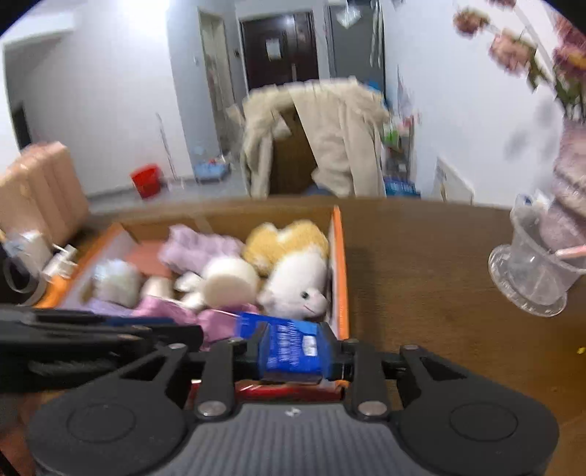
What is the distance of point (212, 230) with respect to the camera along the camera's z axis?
0.353 metres

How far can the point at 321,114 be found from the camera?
83.5 centimetres

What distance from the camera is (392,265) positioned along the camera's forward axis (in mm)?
334

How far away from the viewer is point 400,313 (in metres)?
0.276

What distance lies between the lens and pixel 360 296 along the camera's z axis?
30.1cm

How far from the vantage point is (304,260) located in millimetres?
270

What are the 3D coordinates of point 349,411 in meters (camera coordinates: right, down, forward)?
(0.013, 0.034, 0.055)

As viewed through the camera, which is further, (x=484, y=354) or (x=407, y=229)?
(x=407, y=229)

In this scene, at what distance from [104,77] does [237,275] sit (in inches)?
127.19

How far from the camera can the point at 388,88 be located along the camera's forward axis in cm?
207.2

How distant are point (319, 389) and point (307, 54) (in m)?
4.642

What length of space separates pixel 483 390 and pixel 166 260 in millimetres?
322

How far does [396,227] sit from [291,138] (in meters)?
0.666

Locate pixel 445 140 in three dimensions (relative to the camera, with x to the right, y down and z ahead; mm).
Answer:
(699, -577, 1026)

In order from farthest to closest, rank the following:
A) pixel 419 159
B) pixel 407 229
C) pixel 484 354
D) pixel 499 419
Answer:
pixel 419 159
pixel 407 229
pixel 484 354
pixel 499 419

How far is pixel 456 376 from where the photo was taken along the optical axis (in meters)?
0.071

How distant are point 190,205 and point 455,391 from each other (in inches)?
22.08

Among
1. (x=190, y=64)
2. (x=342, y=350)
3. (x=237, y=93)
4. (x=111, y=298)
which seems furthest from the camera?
(x=237, y=93)

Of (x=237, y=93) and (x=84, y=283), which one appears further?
(x=237, y=93)

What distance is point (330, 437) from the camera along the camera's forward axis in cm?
4.6

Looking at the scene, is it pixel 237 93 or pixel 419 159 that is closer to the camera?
pixel 419 159

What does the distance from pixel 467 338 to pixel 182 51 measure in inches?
122.84

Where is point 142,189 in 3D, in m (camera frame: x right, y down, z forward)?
(-1.596, -0.784, 2.451)
